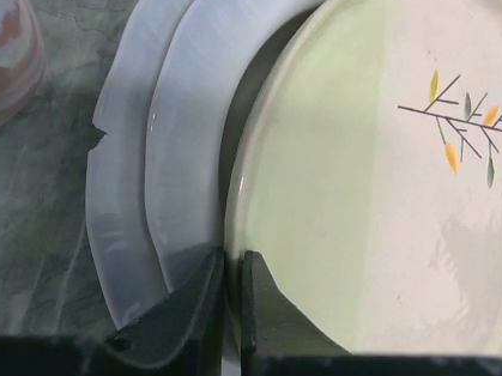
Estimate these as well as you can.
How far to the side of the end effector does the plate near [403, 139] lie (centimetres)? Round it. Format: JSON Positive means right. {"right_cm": 7}
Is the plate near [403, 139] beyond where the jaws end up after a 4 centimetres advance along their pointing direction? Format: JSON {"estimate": true}
